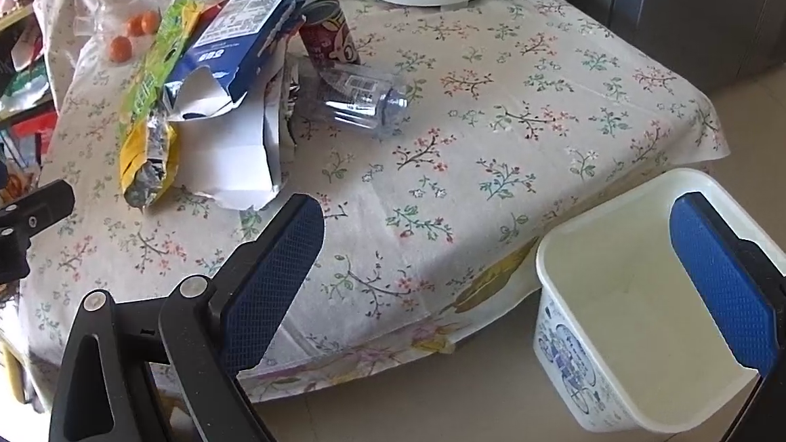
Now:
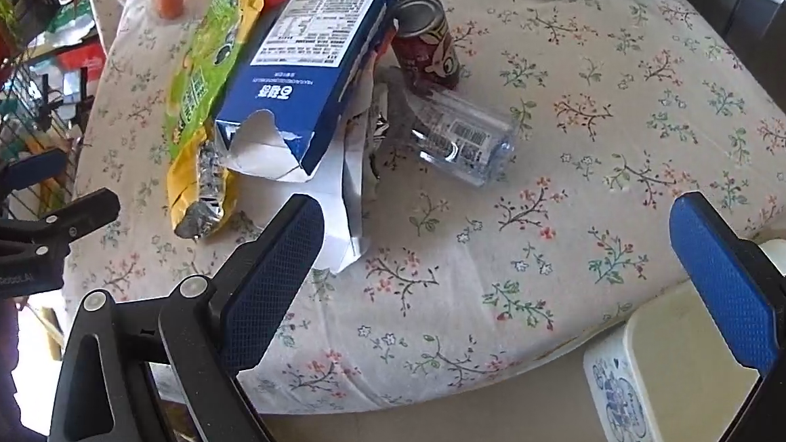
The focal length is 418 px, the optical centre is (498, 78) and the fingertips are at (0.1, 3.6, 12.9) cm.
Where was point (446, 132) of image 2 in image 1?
[344, 86]
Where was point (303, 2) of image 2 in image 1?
[232, 7]
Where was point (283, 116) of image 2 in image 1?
[217, 66]
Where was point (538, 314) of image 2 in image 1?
[437, 229]
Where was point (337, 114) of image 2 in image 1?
[257, 65]
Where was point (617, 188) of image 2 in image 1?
[500, 129]
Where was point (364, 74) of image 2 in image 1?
[279, 45]
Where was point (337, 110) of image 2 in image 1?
[257, 61]
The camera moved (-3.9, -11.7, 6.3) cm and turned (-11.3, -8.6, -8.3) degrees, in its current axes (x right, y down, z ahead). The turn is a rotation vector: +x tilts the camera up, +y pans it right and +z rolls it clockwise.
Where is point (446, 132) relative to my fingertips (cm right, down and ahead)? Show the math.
Match in image 1: (344, 86)
Lens distortion: small
Without the rotation = (344, 86) rotated by (11.3, 8.6, 8.3) degrees = (416, -13)
Shift in y = -13 − 132 = -145 px
Pixels from centre = -13 − 78 = -91 px
Depth = (focal length × move down − pixels from centre × move ahead) ÷ shift = (418 × (-11.7) − (-91) × 6.3) ÷ (-145) = (-4890.6 − (-573.3)) ÷ (-145) = -4317.3 ÷ (-145) = 29.8 cm
Right of the camera = (x − centre x) × depth ÷ focal length = (446 − 498) × 29.8 ÷ 418 = -3.7 cm
Down from the camera = (y − centre y) × depth ÷ focal length = (132 − 78) × 29.8 ÷ 418 = 3.8 cm
From the fingertips = (right, down, depth) − fingertips = (-3.7, 3.8, 29.8) − (0.1, 3.6, 12.9) = (-3.8, 0.2, 16.9) cm
Is that point where the fingertips would close? no
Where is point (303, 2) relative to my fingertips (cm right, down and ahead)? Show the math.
Match in image 1: (232, 7)
Lens distortion: too large to triangulate
Depth by eye ≈ 30.3 cm
Right of the camera ≈ -15.5 cm
Down from the camera ≈ -6.0 cm
From the fingertips = (right, down, depth) − fingertips = (-15.5, -6.0, 30.3) − (0.1, 3.6, 12.9) = (-15.6, -9.6, 17.4) cm
Is that point where the fingertips would close? no
